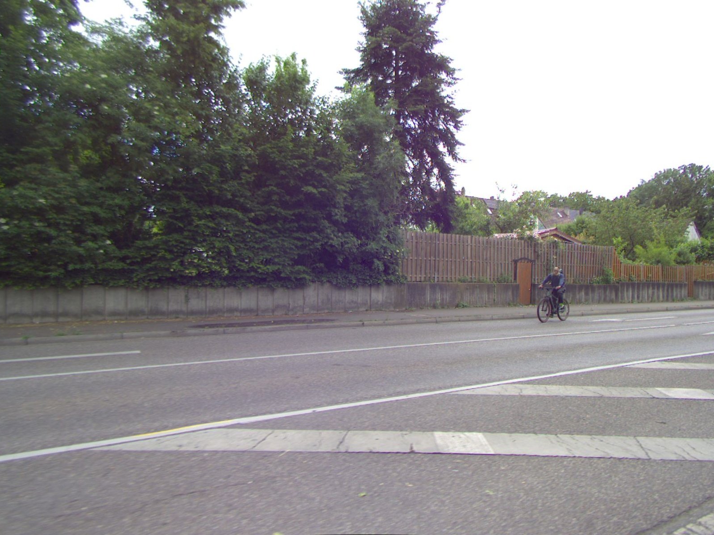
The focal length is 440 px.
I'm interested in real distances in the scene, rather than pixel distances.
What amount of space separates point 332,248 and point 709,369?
10.3 meters

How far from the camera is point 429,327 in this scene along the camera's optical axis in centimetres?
1106

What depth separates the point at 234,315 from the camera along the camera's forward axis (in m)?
12.0

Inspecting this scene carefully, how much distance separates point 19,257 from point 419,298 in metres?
11.8

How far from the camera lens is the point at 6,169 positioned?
9701 millimetres

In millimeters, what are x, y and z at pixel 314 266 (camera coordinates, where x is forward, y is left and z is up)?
(14444, 1391, 16)

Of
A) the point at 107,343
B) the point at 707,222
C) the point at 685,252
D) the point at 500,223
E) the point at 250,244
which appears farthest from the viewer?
the point at 707,222

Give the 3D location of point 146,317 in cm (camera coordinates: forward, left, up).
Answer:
(1119, 530, -122)

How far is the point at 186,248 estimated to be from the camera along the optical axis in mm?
12125

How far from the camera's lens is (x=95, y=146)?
12.0 metres

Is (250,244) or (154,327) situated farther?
(250,244)

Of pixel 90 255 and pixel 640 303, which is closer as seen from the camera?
pixel 90 255

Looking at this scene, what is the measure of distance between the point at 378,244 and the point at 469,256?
4.81m

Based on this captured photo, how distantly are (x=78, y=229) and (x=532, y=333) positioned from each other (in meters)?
12.1

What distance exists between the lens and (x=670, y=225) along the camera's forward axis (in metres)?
28.7

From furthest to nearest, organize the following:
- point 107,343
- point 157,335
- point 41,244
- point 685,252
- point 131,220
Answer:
point 685,252, point 131,220, point 41,244, point 157,335, point 107,343

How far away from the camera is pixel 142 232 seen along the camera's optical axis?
1318 cm

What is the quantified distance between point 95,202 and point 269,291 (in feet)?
16.6

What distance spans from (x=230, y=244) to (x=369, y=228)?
4774 mm

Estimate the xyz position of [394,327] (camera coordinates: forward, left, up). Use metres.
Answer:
(10.69, -0.92, -1.42)

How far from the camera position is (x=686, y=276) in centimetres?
2626

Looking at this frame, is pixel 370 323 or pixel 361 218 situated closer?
pixel 370 323

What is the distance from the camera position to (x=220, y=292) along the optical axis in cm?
1280
